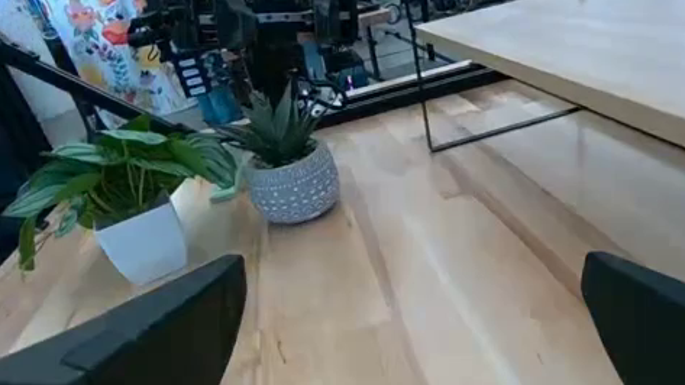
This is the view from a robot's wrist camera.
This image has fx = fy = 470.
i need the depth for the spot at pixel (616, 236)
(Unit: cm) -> 34.7 centimetres
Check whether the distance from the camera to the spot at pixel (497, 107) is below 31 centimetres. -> nope
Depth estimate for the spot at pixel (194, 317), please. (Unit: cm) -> 8.5 centimetres
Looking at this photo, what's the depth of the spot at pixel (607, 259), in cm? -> 9.5 centimetres
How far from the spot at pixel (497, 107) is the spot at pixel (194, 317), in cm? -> 63.6 centimetres
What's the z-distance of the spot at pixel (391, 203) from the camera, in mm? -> 478 millimetres
